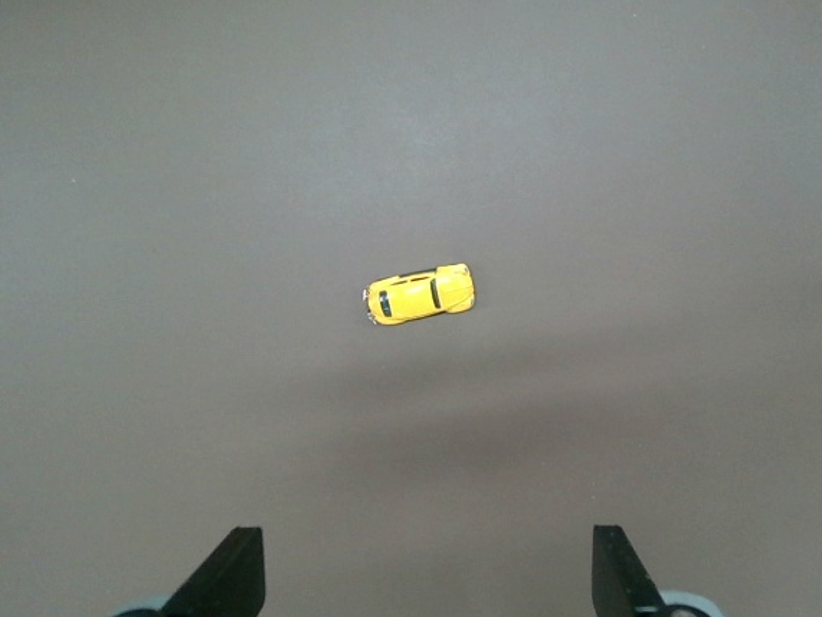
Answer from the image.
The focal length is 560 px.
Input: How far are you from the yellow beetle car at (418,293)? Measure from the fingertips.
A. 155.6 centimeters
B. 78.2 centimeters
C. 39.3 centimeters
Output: C. 39.3 centimeters
